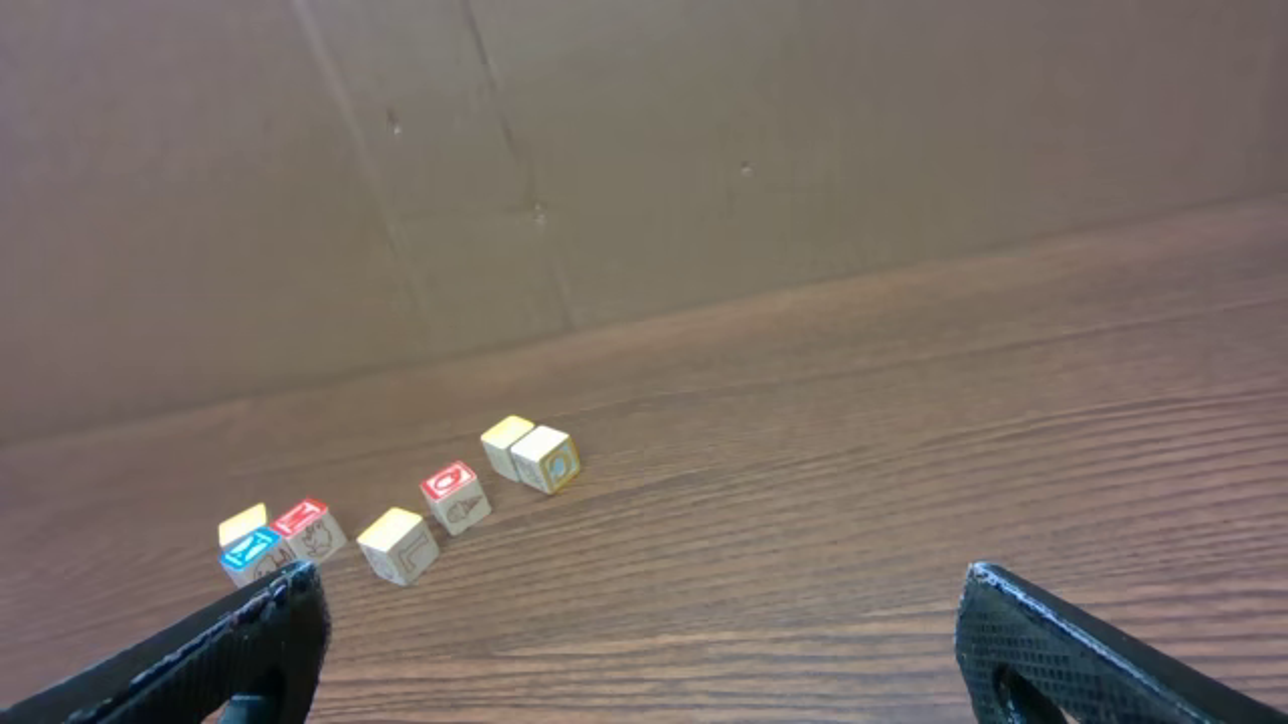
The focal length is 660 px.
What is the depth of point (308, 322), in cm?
68.8
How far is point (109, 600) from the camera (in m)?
0.452
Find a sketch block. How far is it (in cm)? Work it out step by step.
Location: (399, 550)
Endpoints: (373, 569), (426, 523)
Size in pixels = sqrt((426 - 373)**2 + (569 - 523)**2) = 70 px
Real size ~ 4.2 cm
Distance = focal length * real size / size in pixels = 660 * 4.2 / 70 = 39.6 cm
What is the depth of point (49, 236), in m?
0.678
